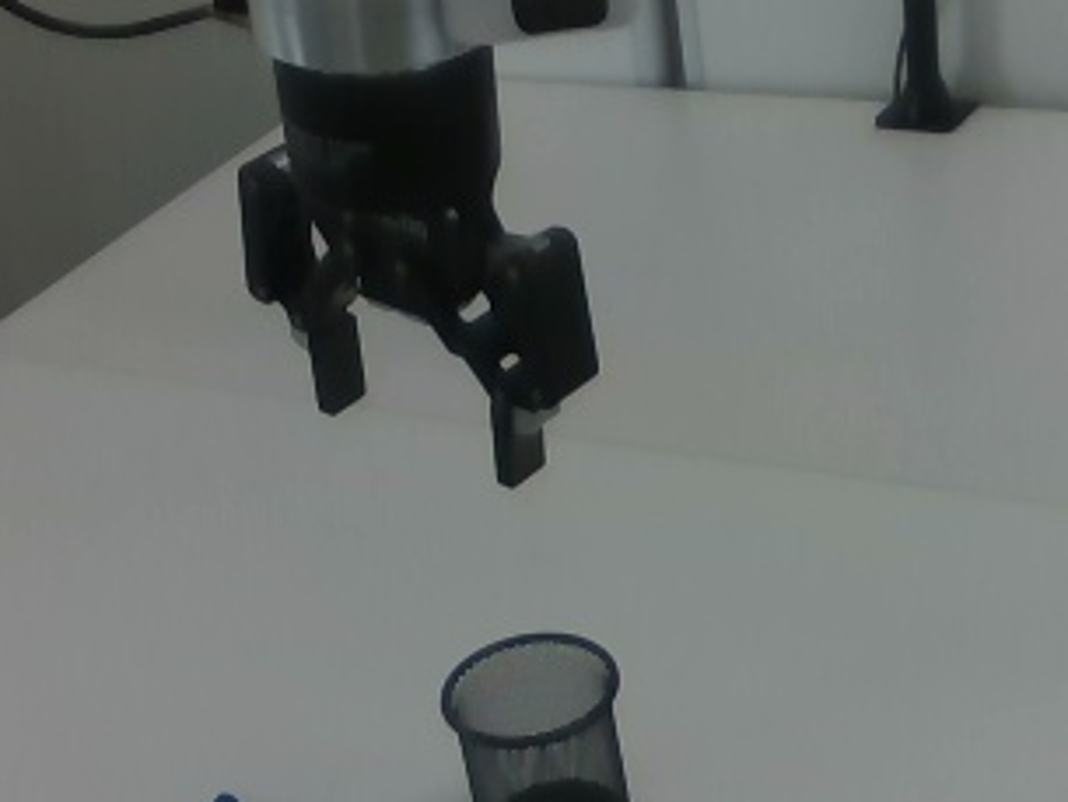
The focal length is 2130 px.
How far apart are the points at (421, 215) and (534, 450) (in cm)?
9.7
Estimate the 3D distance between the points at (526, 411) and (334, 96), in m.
0.135
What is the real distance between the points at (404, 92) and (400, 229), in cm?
6.5
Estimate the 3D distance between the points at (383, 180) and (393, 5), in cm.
6.4
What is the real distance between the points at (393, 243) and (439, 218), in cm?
2.7
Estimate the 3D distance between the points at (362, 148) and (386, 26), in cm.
4.7
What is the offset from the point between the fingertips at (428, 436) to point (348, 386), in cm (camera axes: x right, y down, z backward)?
-3.4, -2.0, -1.9
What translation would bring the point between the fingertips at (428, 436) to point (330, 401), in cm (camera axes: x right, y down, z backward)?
-4.0, -1.4, -1.3
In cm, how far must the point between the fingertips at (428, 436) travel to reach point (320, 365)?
5.0
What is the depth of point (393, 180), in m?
0.715
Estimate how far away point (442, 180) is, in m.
0.721
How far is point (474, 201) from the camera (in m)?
0.734
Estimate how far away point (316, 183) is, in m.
0.726
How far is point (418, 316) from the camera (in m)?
0.771
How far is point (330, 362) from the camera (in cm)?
82.7
